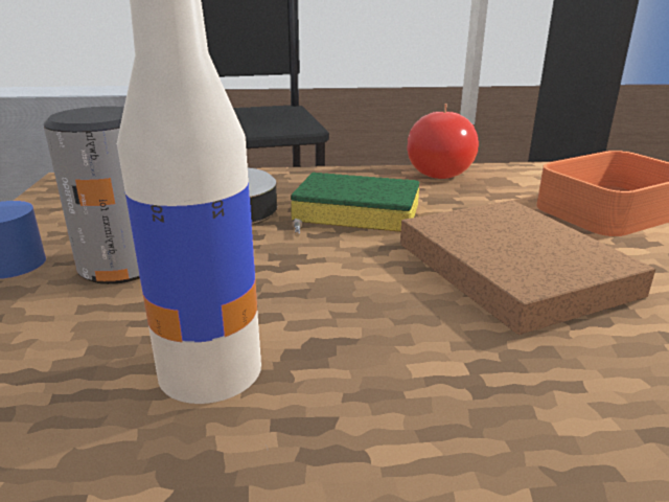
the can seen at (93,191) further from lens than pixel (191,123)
Yes.
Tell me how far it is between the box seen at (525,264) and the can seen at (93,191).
30.9 cm.
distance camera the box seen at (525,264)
39.7 cm.
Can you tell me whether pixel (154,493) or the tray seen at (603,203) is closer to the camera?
Pixel (154,493).
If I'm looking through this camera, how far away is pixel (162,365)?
29.8 cm.
